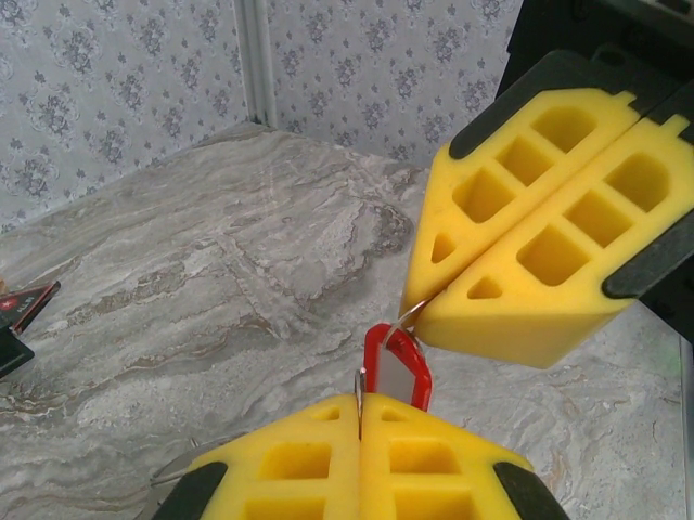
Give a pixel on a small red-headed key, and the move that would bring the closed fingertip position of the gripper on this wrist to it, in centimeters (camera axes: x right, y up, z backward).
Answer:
(396,368), offset (0.9, 1.0, -0.4)

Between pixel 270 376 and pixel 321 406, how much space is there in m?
0.288

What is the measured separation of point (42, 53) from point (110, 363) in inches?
16.16

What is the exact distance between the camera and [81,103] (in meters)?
0.569

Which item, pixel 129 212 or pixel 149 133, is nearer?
pixel 129 212

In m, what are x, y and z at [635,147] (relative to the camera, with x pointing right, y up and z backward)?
(0.057, 0.023, -0.085)

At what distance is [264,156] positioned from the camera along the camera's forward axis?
68.7 centimetres

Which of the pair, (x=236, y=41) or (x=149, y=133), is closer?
(x=149, y=133)

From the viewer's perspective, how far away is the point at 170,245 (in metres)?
0.495

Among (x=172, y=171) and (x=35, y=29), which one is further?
(x=172, y=171)

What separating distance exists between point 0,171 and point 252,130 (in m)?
0.378

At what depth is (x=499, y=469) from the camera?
6.2cm

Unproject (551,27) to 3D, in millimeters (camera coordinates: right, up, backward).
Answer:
(54, 63, -114)

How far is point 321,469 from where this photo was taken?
7.1 centimetres

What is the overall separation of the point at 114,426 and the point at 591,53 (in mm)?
365

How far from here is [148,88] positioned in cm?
64.7

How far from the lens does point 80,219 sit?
53.2 centimetres

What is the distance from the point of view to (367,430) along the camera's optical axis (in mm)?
73
